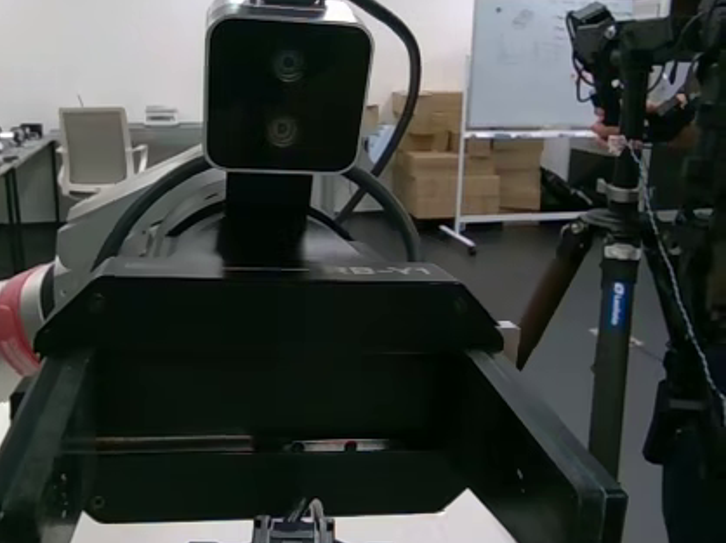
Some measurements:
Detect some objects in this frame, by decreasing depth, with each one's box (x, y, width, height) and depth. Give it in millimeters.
- cardboard box: [391, 90, 71, 44], 5351 mm
- cardboard box: [500, 168, 40, 44], 5268 mm
- cardboard box: [492, 139, 52, 34], 5206 mm
- cardboard box: [394, 153, 106, 66], 5156 mm
- cardboard box: [465, 137, 28, 21], 5145 mm
- white office chair: [59, 108, 89, 90], 4376 mm

